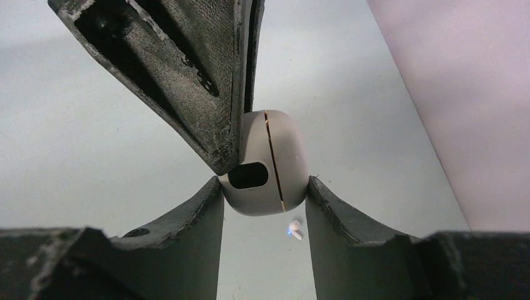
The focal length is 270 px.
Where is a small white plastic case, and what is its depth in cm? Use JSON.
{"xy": [269, 162], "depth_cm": 12.2}
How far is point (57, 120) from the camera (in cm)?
33.6
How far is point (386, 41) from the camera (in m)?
0.547
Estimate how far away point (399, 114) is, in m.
0.521
